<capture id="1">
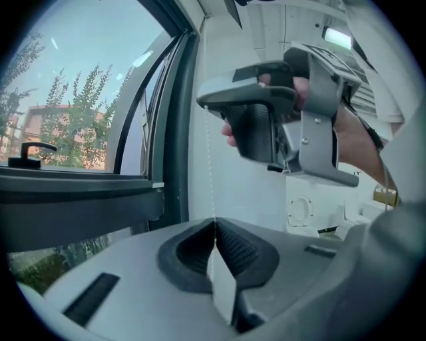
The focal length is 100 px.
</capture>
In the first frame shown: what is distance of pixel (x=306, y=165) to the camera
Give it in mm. 70
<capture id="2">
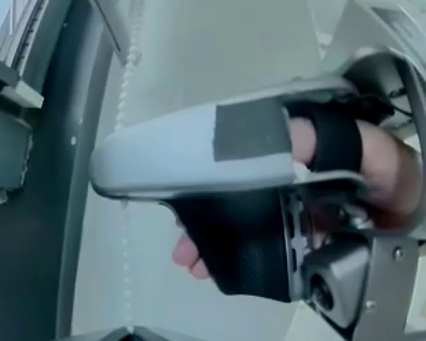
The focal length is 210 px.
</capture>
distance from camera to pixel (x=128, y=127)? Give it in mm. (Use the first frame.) 283
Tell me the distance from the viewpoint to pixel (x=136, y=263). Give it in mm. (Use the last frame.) 175
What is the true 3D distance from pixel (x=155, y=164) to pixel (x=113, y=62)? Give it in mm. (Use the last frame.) 194
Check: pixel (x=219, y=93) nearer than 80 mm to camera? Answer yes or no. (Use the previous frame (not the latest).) No.
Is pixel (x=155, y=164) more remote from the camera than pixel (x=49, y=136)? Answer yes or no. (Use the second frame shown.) No.
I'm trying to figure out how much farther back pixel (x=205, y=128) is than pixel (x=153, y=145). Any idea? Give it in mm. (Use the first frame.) 53
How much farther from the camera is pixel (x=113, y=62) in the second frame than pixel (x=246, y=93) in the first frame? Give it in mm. 115
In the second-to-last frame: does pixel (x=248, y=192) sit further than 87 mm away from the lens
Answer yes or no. Yes.
